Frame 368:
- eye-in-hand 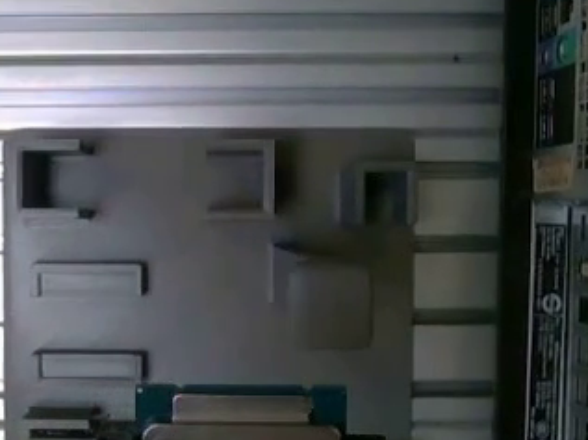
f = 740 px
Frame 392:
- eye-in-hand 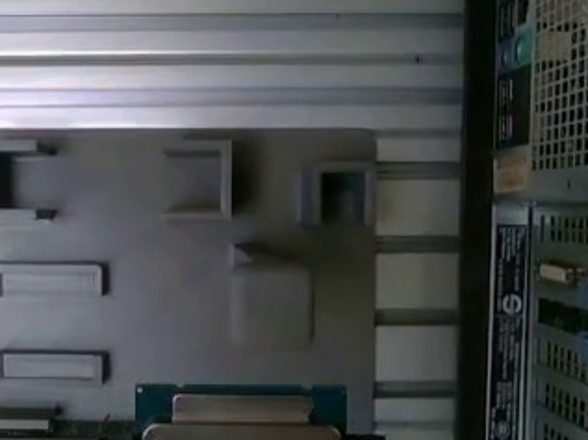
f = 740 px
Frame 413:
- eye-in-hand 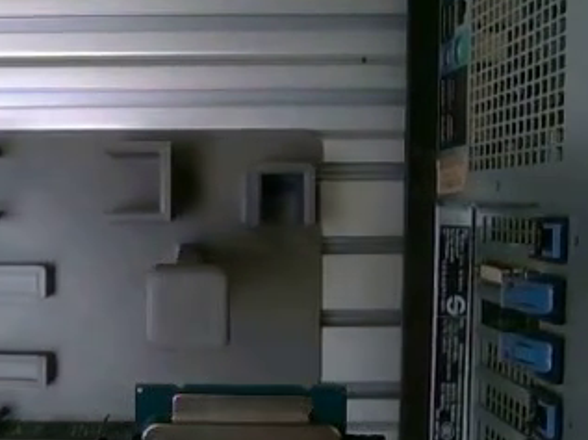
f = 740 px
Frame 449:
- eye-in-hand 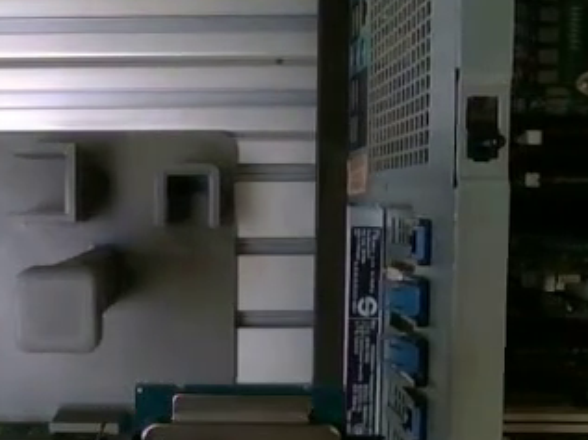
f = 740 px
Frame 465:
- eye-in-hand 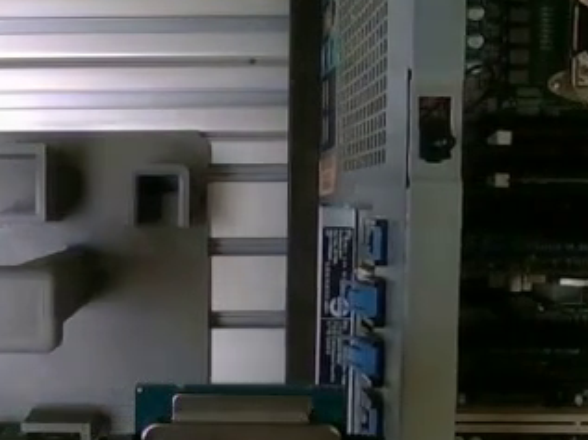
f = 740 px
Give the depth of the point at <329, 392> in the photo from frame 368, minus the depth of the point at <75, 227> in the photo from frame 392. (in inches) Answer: -8.1 in
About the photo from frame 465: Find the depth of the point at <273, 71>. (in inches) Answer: ~15.6 in
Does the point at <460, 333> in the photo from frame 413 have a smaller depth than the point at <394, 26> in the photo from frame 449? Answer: no
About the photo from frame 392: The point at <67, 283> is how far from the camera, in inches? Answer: ~14.5 in
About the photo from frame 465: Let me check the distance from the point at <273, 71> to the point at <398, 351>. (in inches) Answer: ~8.0 in
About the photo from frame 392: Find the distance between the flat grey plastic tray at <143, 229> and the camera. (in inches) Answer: ~15.0 in
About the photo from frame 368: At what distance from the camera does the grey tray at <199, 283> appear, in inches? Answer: ~15.2 in
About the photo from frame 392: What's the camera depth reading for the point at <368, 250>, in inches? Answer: ~15.8 in
